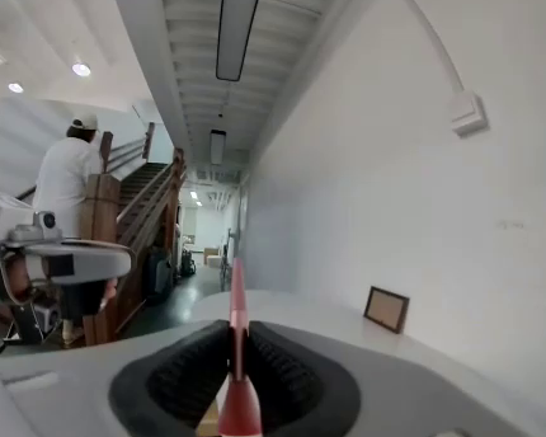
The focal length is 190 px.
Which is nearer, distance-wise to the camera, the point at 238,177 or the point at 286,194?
the point at 286,194

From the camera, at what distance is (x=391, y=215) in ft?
2.15

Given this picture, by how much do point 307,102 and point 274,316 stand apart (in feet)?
4.83

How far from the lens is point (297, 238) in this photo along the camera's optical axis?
1.39 metres

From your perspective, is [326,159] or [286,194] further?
[286,194]

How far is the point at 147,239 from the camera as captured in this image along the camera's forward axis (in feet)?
7.08

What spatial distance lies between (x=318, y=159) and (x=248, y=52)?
53.80 inches

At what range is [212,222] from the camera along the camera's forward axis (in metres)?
5.04

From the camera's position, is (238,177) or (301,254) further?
(238,177)

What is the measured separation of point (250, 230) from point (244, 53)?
2.36m

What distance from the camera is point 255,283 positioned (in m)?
2.38

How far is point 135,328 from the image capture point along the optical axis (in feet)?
4.82

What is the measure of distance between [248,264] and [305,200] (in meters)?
1.92

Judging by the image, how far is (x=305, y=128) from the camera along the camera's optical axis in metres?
1.41

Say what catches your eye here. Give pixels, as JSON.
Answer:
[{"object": "stick", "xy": [235, 322]}]

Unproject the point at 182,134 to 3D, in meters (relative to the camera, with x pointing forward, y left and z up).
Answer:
(2.779, 1.446, 1.415)

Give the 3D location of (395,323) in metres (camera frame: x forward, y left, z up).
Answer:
(0.520, -0.394, -0.318)

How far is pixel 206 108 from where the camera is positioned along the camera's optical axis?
2.44 meters
